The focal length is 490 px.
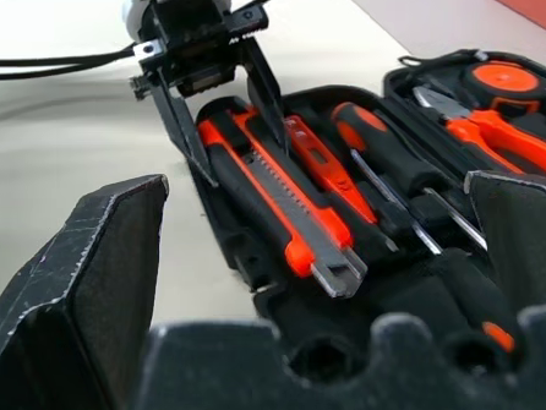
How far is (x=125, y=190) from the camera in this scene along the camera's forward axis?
0.083 m

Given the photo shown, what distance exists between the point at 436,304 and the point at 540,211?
14.4 centimetres

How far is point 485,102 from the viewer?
32.5 cm

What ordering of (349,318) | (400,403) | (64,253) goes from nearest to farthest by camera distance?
1. (400,403)
2. (64,253)
3. (349,318)

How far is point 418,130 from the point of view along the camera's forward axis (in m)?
0.295

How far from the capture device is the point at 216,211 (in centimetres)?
25.3

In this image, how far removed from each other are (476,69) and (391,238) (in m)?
0.189

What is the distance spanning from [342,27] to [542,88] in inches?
8.45

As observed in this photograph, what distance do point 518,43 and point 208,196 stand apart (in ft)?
1.229

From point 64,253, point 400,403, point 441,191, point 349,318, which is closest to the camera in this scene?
point 400,403

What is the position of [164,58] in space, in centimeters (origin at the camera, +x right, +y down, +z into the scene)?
(-5.6, -7.7, 25.0)

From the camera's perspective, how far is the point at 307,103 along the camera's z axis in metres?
0.322

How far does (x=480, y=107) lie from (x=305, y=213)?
174 mm

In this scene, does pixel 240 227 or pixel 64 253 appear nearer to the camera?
pixel 64 253

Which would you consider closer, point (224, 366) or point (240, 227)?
point (224, 366)

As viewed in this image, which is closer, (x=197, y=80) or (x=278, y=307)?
(x=278, y=307)

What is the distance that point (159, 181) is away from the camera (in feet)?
0.324

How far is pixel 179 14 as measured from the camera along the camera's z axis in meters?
0.247

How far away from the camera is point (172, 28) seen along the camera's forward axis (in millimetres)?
245

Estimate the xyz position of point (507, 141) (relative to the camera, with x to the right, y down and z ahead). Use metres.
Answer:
(0.144, -0.039, 0.291)

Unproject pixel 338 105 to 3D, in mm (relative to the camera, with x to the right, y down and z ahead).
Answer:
(45, -68, 327)

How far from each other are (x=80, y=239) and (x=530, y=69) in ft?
1.242

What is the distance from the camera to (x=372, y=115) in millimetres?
308
